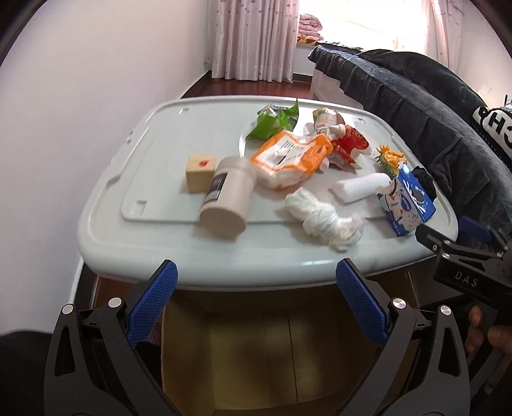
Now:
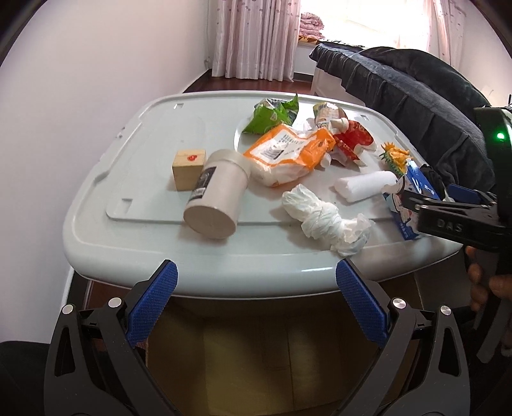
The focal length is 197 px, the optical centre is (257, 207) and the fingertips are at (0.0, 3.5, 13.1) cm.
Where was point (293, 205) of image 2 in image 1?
[295, 206]
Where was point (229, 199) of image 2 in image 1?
[240, 201]
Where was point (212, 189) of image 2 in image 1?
[225, 193]
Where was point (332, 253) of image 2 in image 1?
[329, 248]
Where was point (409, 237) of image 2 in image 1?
[401, 234]
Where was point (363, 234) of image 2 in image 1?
[357, 231]
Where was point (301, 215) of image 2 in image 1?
[302, 215]
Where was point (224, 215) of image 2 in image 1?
[236, 216]
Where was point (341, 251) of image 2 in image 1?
[338, 246]
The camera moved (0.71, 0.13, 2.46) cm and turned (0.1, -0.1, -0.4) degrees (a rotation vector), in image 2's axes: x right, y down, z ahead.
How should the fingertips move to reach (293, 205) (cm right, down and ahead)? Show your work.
Match in image 1: (295, 206)
Lens distortion: small
With the camera's turn undone = (295, 206) rotated by (-0.1, 0.1, 0.4) degrees = (295, 207)
Disparity in x = 295 - 293 = 2 px, too small to triangulate
Estimated depth: about 18.1 cm
Right of the camera = (x - centre x) * depth / focal length = (293 - 257) * 18.1 / 197 = 3.3 cm
Down from the camera = (y - centre y) * depth / focal length = (205 - 207) * 18.1 / 197 = -0.2 cm
Offset = (right, down, depth) - fingertips = (3.3, -0.2, 18.1) - (0.0, 3.5, 13.1) = (3.3, -3.7, 5.0) cm
Between the fingers? no
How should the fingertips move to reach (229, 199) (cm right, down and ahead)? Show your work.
Match in image 1: (240, 201)
Lens distortion: small
With the camera's turn undone = (240, 201) rotated by (-0.1, 0.1, 0.4) degrees = (240, 201)
Disparity in x = 240 - 229 = 11 px
Pixels from centre = 240 - 257 = -17 px
Depth = (focal length * move right - pixels from centre * move ahead) / disparity = (197 * 0.71 - (-17) * 2.46) / 11 = (139.87 - (-41.82)) / 11 = 181.69 / 11 = 16.5 cm
Right of the camera = (x - centre x) * depth / focal length = (229 - 257) * 16.5 / 197 = -2.3 cm
Down from the camera = (y - centre y) * depth / focal length = (199 - 207) * 16.5 / 197 = -0.7 cm
Offset = (right, down, depth) - fingertips = (-2.3, -0.7, 16.5) - (0.0, 3.5, 13.1) = (-2.3, -4.2, 3.4) cm
Between the fingers? no
